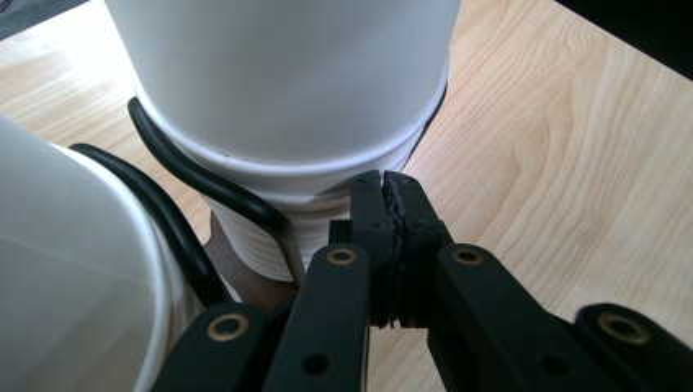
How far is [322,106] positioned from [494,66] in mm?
278

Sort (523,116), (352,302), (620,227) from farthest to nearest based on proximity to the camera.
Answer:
(523,116), (620,227), (352,302)

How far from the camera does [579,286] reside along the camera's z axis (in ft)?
0.751

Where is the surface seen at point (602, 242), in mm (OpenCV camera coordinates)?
(178, 32, 245)

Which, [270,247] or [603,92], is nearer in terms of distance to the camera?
[270,247]

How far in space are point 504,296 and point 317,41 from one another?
0.060m

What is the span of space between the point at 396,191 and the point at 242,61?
51 millimetres

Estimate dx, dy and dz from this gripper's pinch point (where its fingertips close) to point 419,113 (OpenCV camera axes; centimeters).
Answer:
(1.3, -3.3, -0.4)

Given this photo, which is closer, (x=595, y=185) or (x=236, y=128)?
(x=236, y=128)

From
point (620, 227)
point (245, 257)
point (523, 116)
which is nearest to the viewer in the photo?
point (245, 257)

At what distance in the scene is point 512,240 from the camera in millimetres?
238

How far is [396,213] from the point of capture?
91mm

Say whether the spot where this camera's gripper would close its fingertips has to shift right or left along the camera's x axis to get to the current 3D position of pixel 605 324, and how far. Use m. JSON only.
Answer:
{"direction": "right", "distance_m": 0.033}

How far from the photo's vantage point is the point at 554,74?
0.313 metres

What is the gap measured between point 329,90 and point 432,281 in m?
0.051

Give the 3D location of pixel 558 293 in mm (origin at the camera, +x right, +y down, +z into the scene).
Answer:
(135, 62, 226)

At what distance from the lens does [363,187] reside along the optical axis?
9.5cm

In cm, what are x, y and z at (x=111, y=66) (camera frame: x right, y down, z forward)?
(-18.0, -10.0, 27.0)

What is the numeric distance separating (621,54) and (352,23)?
15.08 inches

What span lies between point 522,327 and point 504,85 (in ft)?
0.960

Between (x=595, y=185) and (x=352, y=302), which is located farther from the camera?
(x=595, y=185)

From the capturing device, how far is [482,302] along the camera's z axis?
0.196 ft

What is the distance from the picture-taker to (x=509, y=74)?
30.7 cm

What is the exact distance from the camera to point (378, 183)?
97mm

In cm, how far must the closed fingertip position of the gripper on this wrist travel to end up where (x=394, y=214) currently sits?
2.3

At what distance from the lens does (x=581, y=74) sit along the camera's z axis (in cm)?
31.7

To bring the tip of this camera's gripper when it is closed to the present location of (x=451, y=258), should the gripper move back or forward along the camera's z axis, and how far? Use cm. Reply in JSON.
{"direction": "back", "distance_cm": 4.1}
